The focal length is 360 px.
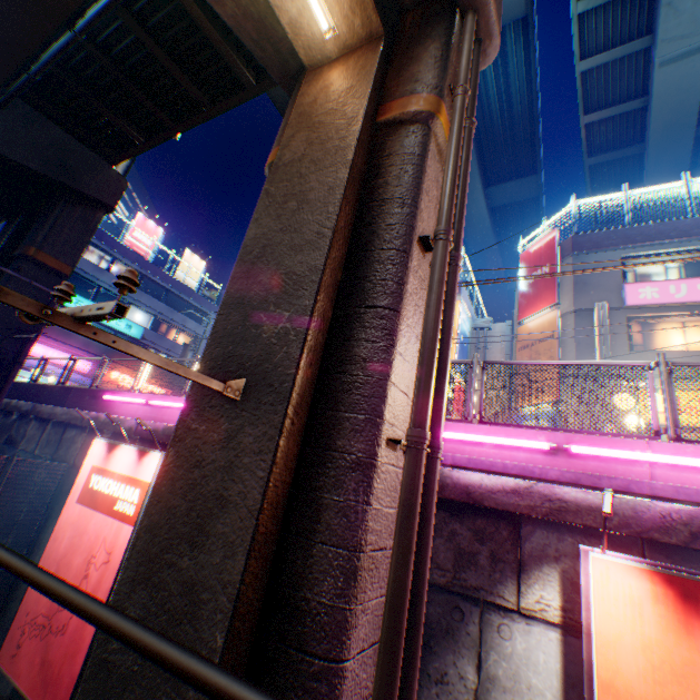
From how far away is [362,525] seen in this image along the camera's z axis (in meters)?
3.23

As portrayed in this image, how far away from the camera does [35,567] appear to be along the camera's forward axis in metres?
0.89

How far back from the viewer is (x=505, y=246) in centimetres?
3739

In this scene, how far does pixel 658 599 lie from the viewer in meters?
3.24

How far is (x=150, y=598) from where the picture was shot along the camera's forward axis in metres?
3.32

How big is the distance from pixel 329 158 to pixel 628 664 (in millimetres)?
6304

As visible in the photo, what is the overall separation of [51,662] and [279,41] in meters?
12.1

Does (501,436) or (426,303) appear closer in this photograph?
(426,303)

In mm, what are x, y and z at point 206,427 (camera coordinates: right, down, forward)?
(-1572, 852, 3886)

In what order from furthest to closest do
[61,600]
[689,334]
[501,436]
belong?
[689,334], [501,436], [61,600]

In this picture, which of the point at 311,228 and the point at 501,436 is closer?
the point at 311,228

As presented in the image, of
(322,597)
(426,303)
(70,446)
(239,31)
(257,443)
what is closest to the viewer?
(322,597)

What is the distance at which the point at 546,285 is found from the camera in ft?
57.2

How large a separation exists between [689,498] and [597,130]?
28.9 meters

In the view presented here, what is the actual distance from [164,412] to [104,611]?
960 cm

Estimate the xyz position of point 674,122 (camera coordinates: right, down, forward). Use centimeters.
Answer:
(1913, -1337, 2103)

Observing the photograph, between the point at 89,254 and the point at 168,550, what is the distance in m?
35.1

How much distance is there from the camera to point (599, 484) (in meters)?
4.17

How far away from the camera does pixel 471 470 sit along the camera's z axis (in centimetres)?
488

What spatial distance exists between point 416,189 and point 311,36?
3627 millimetres

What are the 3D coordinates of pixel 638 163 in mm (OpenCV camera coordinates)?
(20427, -13259, 25321)

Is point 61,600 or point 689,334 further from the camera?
point 689,334

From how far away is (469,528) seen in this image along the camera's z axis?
4699 mm
